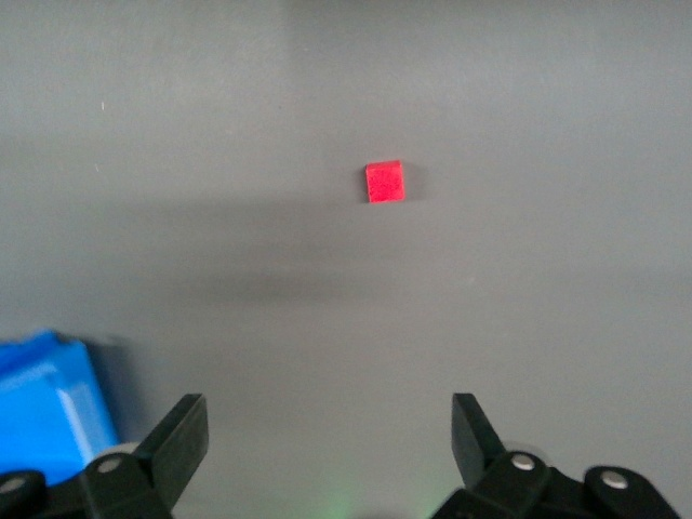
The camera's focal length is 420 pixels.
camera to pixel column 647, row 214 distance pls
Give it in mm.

Roughly 447 mm.

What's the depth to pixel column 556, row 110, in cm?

Its depth is about 41.7 cm.

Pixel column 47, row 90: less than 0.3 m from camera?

no

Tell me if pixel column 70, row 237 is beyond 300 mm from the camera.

yes

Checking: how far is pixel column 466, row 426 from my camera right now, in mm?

Approximately 126 mm.

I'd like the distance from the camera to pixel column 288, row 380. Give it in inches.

Close to 22.3 in.

